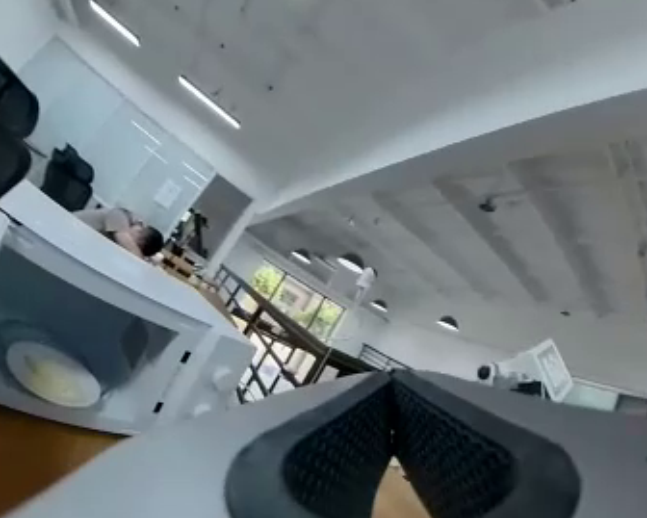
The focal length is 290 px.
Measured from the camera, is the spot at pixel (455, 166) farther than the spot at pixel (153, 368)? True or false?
True
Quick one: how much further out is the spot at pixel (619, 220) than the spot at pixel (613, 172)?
Around 56cm deeper.
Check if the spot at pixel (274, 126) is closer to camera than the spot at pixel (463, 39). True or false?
False
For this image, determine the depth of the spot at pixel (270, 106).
Roughly 487cm.
